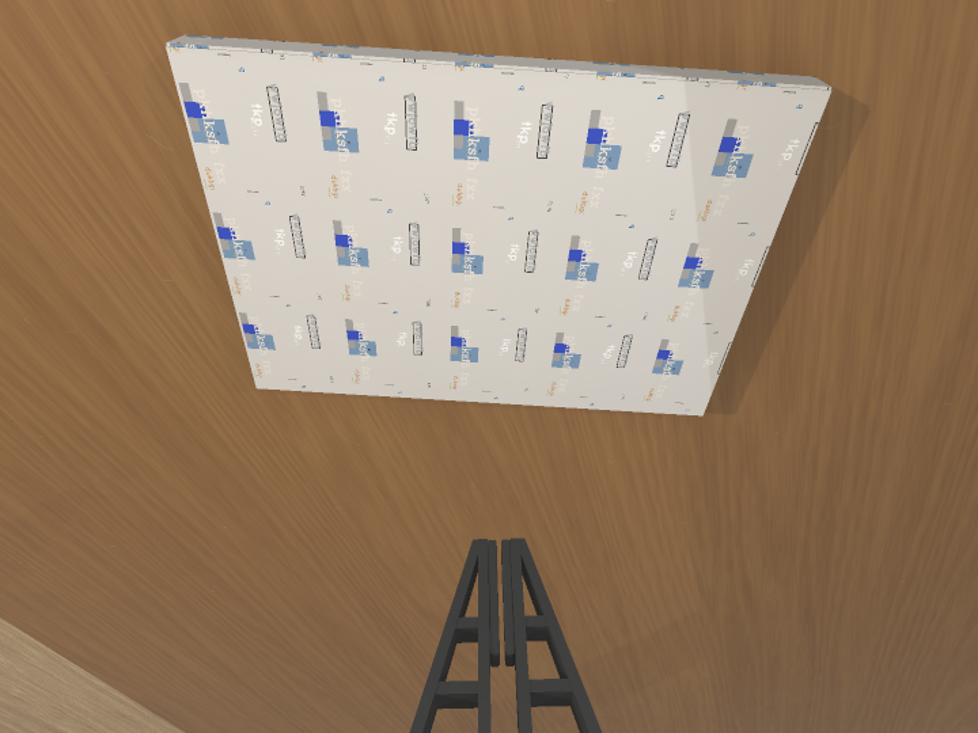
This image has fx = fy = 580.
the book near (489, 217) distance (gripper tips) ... 6.7 inches
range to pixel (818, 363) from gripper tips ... 10.6 inches
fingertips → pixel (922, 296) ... 11.1 inches
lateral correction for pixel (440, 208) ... left
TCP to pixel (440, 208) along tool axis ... 6.7 inches
